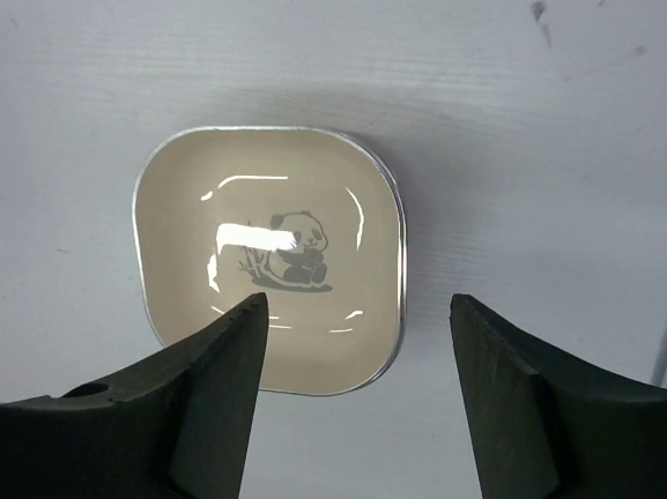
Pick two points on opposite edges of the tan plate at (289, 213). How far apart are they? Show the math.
Real size ≈ 14.3 cm
Edges: (269, 127), (269, 389)
Size in pixels = 389 − 127 = 262 px
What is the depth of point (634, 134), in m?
0.25
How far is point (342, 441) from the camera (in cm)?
32.1
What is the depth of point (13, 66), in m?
0.29
